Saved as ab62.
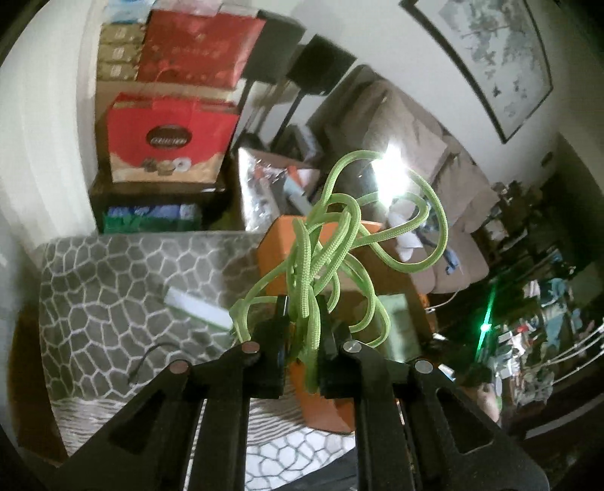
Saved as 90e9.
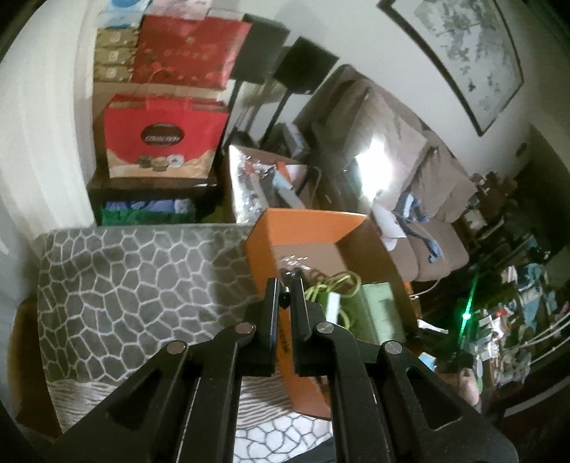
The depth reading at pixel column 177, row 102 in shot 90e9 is 0.436 m.
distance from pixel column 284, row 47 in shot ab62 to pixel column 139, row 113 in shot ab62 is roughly 0.427 m
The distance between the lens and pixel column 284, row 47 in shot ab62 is 0.485 m.
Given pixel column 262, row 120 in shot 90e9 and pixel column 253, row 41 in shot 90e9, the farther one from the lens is pixel column 262, row 120 in shot 90e9.
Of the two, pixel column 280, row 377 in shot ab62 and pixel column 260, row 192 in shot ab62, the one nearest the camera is pixel column 280, row 377 in shot ab62.
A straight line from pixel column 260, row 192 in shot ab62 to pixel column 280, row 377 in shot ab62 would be 0.677 m long.
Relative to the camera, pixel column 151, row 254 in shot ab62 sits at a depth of 0.290 m.
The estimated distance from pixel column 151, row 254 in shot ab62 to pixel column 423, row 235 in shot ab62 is 1.216 m.
